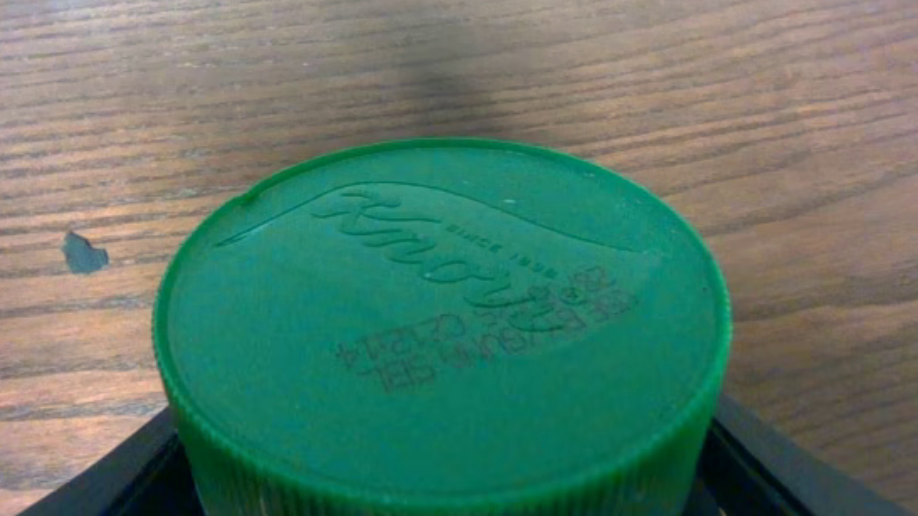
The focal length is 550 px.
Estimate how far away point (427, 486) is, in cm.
4.8
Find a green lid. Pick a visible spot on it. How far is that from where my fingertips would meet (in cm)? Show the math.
Where the fingertips would meet: pixel (427, 411), depth ≈ 9.5 cm
Green lid: pixel (443, 311), depth ≈ 6.0 cm
Forward = object depth − fingertip depth = 6.0 − 9.5 = -3.5 cm
Right of the fingertips ≈ 0.2 cm
Down from the fingertips ≈ -2.4 cm
Straight-line distance = √(forward² + right² + down²) = √((-3.5)² + 0.2² + (-2.4)²) = 4.2 cm
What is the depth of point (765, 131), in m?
0.200
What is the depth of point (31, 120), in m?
0.179
